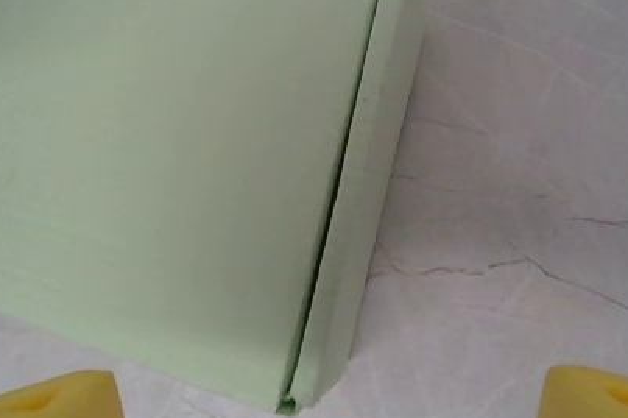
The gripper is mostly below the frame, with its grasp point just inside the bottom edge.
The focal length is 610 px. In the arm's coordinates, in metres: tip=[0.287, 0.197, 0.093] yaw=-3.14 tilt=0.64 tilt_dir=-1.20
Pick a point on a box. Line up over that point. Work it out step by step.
Box: pixel (130, 144)
Where the gripper would land: (403, 330)
Error right in the image ≈ -0.060 m
Error up in the image ≈ 0.049 m
Image right, in the arm's axes = (cos(yaw), sin(yaw)) = (cos(-3.14), sin(-3.14)) = (-1.000, -0.002)
Image up, in the arm's axes = (-sin(yaw), cos(yaw)) = (0.002, -1.000)
Move = error right × image right + error up × image up = -0.060 × (-1.000, -0.002) + 0.049 × (0.002, -1.000) = (0.060, -0.049) m
Goal = tip + move = (0.287, 0.197) + (0.060, -0.049) = (0.347, 0.148) m
Distance to move = √(0.060² + (-0.049)²) = 0.077 m
Lined up to begin with (within 0.02 m)? 0.077 ≥ 0.02, so no
